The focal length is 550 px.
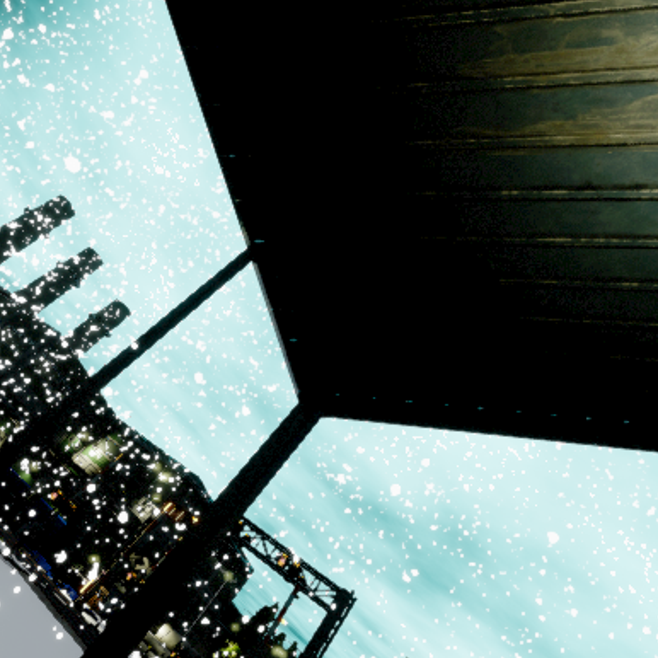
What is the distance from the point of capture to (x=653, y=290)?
4673 mm

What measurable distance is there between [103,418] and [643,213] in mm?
76191

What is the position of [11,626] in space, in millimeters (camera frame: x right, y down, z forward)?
(-10504, 9570, 20253)

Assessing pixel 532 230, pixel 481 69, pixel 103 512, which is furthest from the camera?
pixel 103 512

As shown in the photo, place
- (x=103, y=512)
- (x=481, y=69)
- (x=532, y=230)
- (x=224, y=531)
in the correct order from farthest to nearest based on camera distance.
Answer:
(x=103, y=512) → (x=224, y=531) → (x=532, y=230) → (x=481, y=69)

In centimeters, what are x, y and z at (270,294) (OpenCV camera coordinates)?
(-63, -43, 594)

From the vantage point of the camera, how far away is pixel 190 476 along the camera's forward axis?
6513 cm

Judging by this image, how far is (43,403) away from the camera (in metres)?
65.2

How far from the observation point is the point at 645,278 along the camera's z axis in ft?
15.1

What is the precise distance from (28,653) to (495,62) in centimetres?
2209

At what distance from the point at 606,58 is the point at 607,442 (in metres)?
4.46

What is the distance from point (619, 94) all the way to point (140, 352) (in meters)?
7.64

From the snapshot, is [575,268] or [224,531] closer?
[575,268]

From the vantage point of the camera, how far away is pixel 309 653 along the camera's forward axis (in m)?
27.7

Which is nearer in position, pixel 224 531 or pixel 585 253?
pixel 585 253

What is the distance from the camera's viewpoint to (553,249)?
4619 millimetres

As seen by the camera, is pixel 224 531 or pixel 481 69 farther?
pixel 224 531

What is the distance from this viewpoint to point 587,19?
10.6 feet

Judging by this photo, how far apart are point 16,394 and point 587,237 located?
68.4 m

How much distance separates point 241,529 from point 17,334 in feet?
152

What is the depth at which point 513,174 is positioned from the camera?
4184 millimetres

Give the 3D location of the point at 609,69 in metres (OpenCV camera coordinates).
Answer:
(1.92, -1.78, 3.42)

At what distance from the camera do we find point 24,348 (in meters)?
62.7
